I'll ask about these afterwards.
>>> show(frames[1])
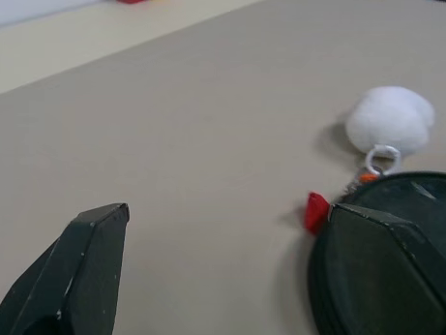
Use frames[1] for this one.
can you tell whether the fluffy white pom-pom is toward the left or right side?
right
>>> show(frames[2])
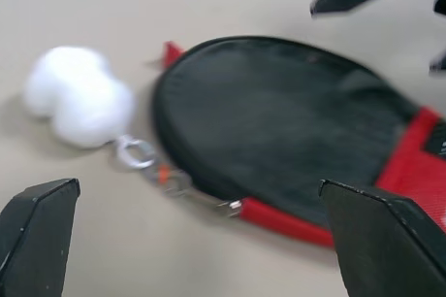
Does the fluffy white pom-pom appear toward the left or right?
left
